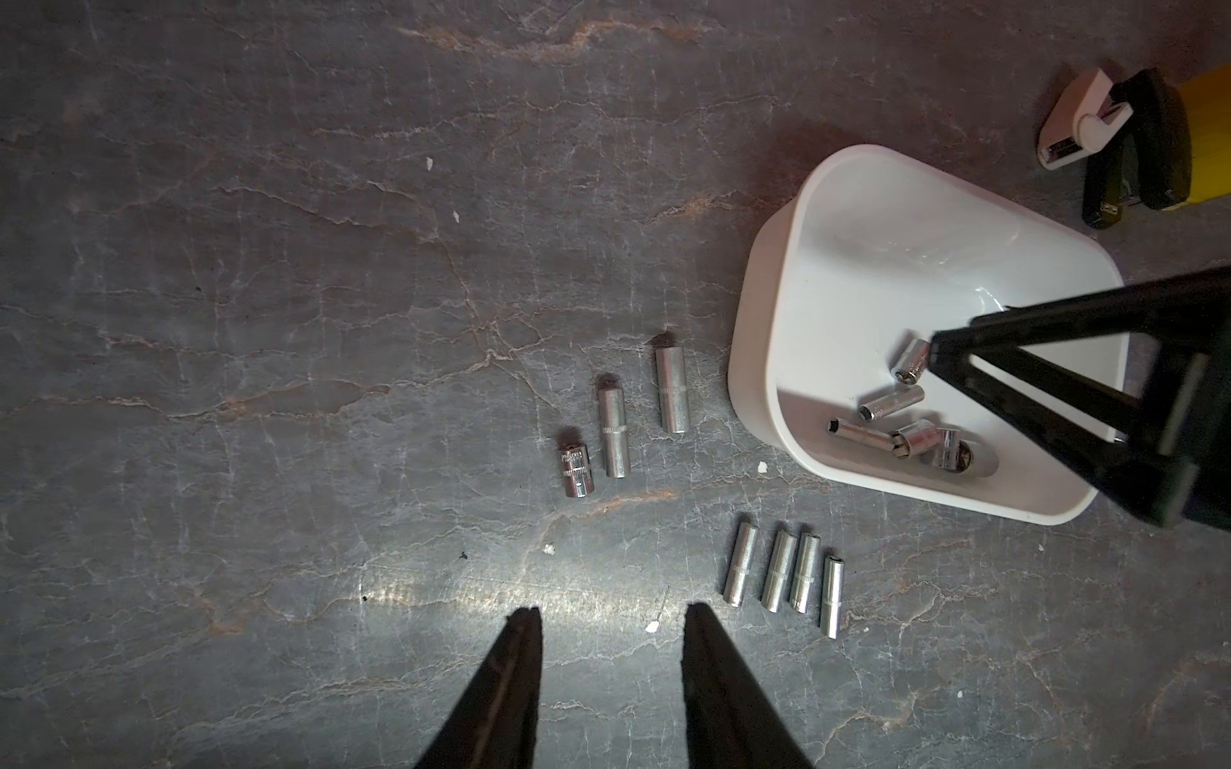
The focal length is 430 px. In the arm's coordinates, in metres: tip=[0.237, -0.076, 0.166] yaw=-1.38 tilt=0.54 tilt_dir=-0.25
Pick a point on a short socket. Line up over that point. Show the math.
Short socket: at (574, 457)
Where the gripper would land: (544, 479)
Error right in the image: about 0.016 m
Error up in the image: about 0.012 m
Image right, in the arm's axes = (cos(yaw), sin(yaw)) = (cos(-1.38), sin(-1.38)) = (0.190, -0.982)
Image up, in the arm's axes = (-sin(yaw), cos(yaw)) = (0.982, 0.190)
Move = error right * image right + error up * image up = 0.016 * (0.190, -0.982) + 0.012 * (0.982, 0.190) = (0.015, -0.013) m
New position = tip + move = (0.237, -0.076) + (0.015, -0.013) = (0.252, -0.089) m
Distance to move = sqrt(0.015^2 + (-0.013)^2) = 0.01985 m
Lined up to begin with (within 0.02 m)? 0.01985 < 0.02, so yes
